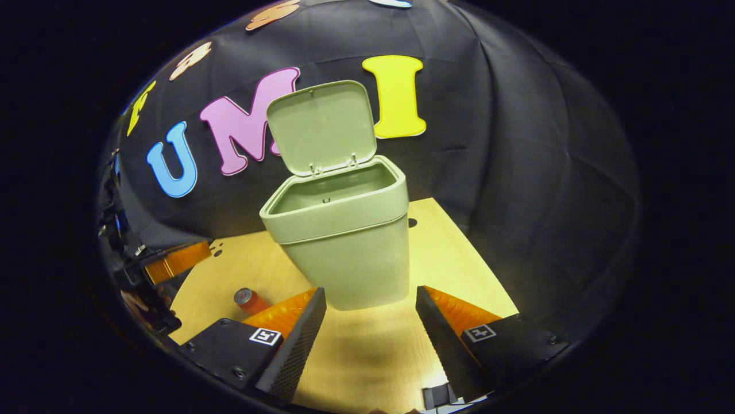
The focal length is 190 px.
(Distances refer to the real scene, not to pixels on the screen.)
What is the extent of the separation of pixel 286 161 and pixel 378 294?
1.124 feet

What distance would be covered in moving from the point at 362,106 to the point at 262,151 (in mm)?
347

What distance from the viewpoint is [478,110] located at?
427 mm

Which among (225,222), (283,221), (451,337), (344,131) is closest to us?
(451,337)

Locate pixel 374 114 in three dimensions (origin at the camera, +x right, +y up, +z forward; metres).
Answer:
(0.018, 0.302, 0.438)

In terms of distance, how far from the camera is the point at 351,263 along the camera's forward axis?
254 mm

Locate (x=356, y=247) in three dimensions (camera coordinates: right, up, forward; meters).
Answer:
(-0.015, -0.051, 0.238)

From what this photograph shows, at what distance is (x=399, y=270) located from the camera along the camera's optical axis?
284mm

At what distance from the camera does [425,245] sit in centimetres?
48.5

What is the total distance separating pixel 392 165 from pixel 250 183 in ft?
1.648

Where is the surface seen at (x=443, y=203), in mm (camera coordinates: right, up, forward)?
(302, 44, 702)

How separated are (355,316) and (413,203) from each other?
510 millimetres

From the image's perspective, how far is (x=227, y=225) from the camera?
657 millimetres

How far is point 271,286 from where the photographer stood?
0.445m

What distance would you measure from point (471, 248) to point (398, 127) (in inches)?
16.85

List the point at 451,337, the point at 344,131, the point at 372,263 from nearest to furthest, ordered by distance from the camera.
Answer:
the point at 451,337 → the point at 372,263 → the point at 344,131

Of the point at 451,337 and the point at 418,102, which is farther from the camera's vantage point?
the point at 418,102

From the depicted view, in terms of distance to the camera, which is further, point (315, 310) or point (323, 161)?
point (323, 161)

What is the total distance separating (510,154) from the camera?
441mm

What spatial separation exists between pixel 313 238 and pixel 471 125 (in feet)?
1.949

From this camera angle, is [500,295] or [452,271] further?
[452,271]

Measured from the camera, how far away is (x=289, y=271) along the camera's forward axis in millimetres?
497

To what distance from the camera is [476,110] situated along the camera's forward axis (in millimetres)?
430
